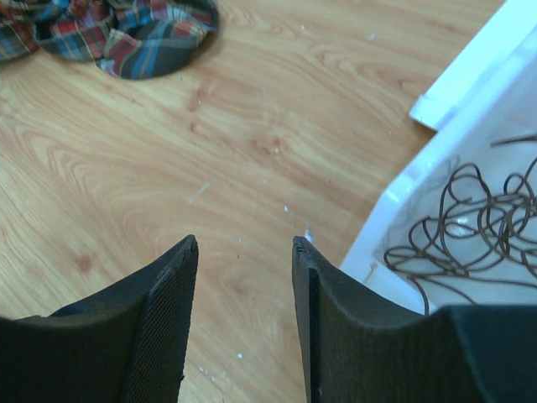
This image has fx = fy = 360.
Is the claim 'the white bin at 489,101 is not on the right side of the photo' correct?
no
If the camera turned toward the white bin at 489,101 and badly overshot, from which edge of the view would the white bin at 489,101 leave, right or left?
left
